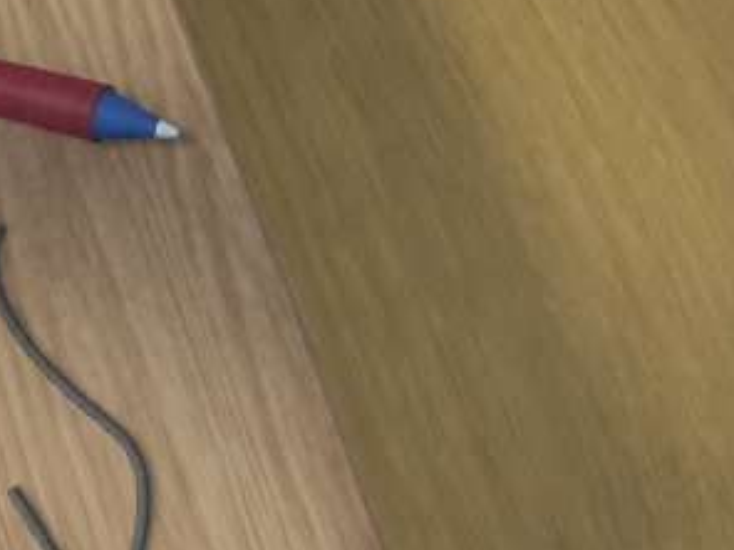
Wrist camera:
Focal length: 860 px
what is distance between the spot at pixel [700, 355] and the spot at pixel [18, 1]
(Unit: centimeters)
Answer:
The distance is about 90 centimeters.
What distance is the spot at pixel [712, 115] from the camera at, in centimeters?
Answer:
Close to 106 centimeters.
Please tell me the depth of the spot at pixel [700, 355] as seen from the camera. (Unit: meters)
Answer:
I'd say 0.98 meters.
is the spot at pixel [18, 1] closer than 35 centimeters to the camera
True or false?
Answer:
true
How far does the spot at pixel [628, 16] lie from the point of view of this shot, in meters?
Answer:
I'd say 1.09 meters.
